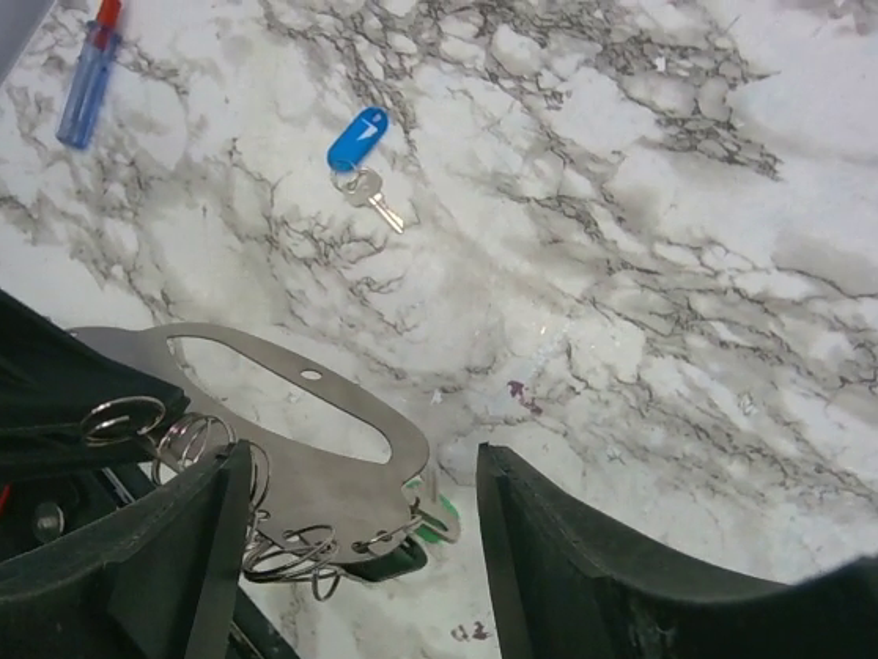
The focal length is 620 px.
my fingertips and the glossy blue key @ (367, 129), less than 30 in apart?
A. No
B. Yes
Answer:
B
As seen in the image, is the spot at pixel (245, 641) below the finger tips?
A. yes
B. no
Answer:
A
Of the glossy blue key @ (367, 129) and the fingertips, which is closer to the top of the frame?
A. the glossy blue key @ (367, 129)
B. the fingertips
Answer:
A
